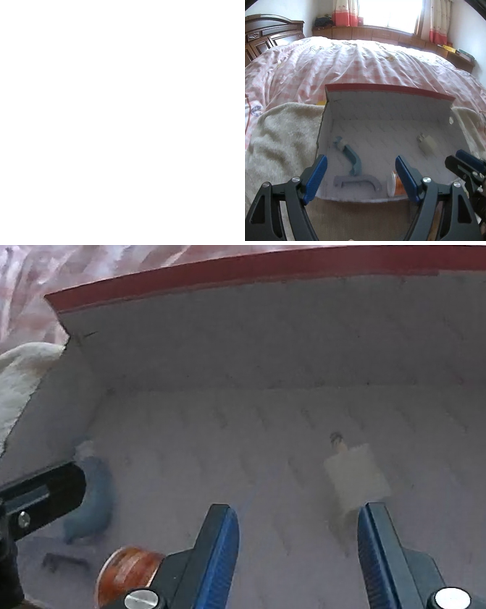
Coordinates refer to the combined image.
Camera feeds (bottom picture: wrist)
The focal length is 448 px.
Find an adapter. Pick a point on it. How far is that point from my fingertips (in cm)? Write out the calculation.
Where the fingertips would meet: at (303, 526), depth ≈ 12.9 cm
Adapter: at (358, 477), depth ≈ 18.5 cm
Forward = object depth - fingertip depth = 18.5 - 12.9 = 5.6 cm
Right of the fingertips ≈ 2.4 cm
Down from the fingertips ≈ -0.6 cm
Straight-line distance = √(forward² + right² + down²) = √(5.6² + 2.4² + (-0.6)²) = 6.1 cm
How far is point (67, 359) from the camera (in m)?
0.268
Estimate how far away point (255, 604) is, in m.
0.182
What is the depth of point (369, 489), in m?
0.180
